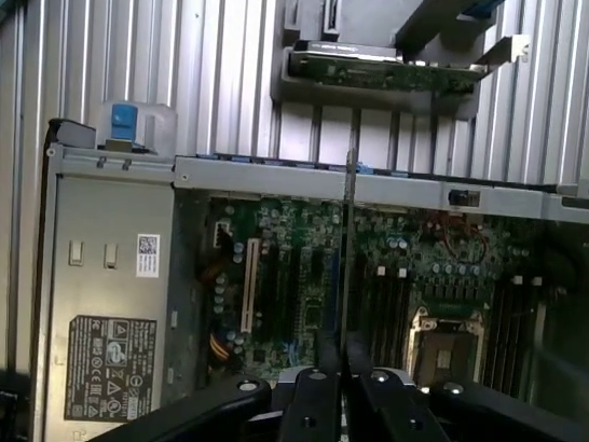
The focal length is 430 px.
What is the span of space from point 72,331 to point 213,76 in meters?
0.261

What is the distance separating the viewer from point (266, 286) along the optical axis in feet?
1.327

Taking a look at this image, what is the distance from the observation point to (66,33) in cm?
39.6

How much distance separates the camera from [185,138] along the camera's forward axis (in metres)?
0.406

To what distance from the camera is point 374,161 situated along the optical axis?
42.1 centimetres

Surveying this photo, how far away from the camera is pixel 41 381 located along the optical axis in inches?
9.88

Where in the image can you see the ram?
[345, 271]

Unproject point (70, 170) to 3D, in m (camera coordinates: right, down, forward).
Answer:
(-0.126, -0.028, 0.241)

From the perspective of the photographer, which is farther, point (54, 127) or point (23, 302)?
point (23, 302)

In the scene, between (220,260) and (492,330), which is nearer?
(220,260)

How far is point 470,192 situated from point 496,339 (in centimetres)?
23.5

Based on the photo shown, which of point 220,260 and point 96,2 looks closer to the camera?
point 220,260

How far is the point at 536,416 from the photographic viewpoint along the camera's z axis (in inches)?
3.42

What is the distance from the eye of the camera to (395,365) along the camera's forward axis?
413 millimetres

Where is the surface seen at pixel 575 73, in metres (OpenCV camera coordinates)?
(0.292, -0.153, 0.430)

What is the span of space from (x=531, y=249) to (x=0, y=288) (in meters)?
0.515

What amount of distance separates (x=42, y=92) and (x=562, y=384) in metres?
0.554

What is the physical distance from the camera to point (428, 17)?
0.336 m
